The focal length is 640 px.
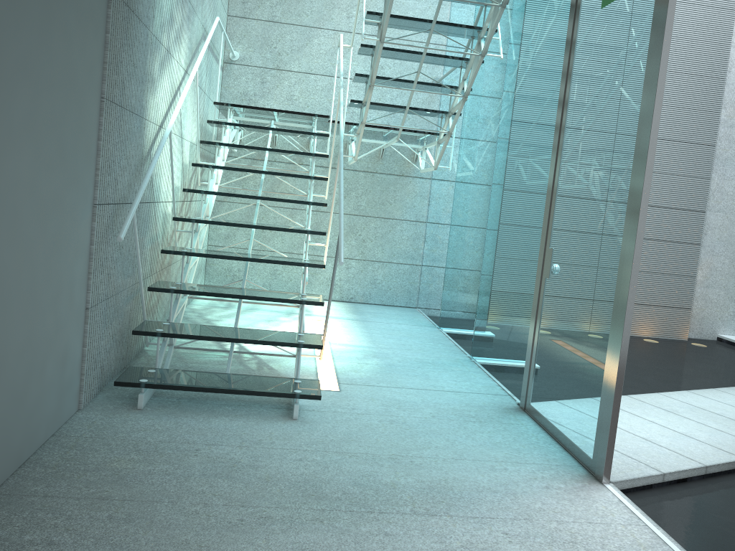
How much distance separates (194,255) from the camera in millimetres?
3223

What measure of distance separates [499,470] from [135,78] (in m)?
2.23

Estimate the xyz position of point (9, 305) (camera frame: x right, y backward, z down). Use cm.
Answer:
(-100, -179, 15)

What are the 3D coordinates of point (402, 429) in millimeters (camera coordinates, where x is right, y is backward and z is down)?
(146, -2660, 736)

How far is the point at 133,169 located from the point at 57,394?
1115 mm

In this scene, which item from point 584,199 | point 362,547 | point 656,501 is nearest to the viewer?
point 362,547

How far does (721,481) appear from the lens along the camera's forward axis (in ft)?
8.57

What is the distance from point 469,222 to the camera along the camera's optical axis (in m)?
4.43

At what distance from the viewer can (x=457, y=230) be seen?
474 centimetres

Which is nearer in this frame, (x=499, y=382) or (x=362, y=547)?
(x=362, y=547)

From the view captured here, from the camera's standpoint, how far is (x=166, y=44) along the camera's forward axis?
11.0ft

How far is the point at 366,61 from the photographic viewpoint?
5.71 m

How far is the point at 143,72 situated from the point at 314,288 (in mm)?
3172

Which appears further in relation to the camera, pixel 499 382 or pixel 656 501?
pixel 499 382

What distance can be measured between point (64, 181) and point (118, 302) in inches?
35.5

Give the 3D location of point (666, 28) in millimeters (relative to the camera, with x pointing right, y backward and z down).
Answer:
(1027, -2185, -774)

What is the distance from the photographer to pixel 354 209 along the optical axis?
5.82 meters

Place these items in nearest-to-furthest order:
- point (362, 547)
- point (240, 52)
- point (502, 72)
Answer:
1. point (362, 547)
2. point (502, 72)
3. point (240, 52)

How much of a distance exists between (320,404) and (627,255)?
1.45 meters

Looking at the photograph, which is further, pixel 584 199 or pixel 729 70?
pixel 729 70

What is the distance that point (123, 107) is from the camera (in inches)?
105

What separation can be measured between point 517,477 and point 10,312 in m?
1.74

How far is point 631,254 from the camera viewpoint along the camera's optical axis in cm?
226
